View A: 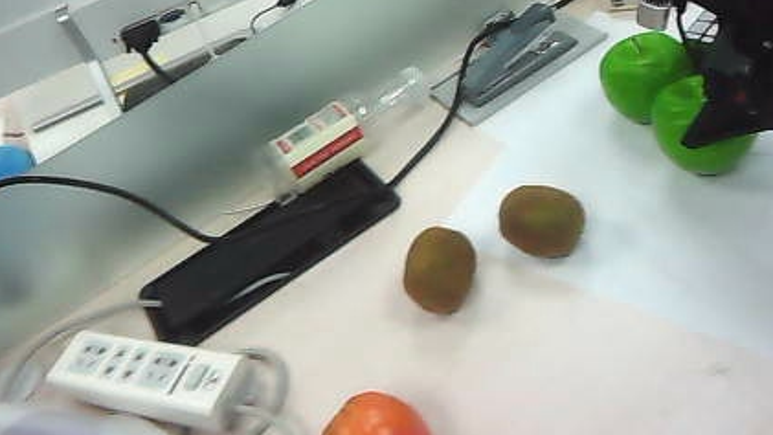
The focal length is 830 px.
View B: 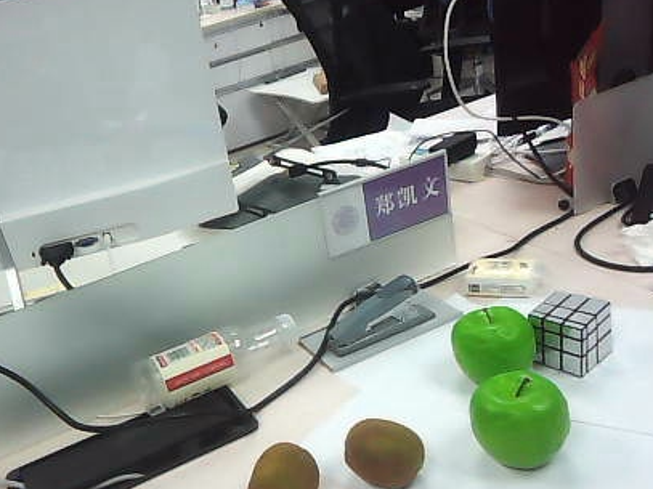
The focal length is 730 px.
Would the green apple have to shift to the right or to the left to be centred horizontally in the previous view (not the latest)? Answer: left
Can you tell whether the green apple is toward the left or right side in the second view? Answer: right
